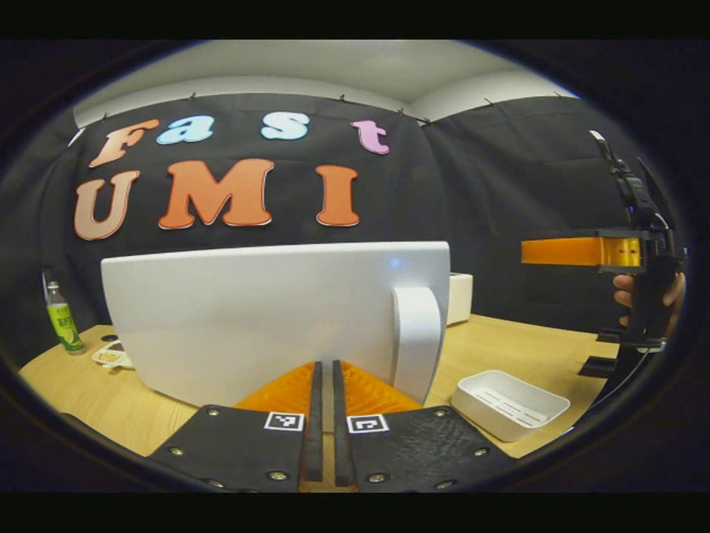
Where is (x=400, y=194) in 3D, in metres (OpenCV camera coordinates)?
(0.228, -0.394, 1.086)

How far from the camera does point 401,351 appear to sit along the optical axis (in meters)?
0.130

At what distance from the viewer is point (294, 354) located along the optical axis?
0.147 m

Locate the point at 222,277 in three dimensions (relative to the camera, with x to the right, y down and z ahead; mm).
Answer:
(-85, 8, 136)

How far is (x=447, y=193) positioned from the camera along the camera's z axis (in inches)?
47.18

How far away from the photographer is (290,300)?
0.142 metres

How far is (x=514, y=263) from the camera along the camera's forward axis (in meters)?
0.831

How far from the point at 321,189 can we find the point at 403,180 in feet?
1.511

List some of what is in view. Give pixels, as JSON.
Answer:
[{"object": "green bottle", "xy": [63, 326]}, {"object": "plate", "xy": [110, 357]}]

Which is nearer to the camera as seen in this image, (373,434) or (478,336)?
(373,434)

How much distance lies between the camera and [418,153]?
3.897ft

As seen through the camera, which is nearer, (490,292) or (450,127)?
(490,292)

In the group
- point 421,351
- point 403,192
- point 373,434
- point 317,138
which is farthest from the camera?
point 403,192

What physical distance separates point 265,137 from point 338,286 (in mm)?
951

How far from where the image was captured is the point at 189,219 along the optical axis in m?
0.637

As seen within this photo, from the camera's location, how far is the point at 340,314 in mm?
146

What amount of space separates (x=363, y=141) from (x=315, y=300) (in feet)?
3.698

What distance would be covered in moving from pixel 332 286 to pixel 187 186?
2.663 feet
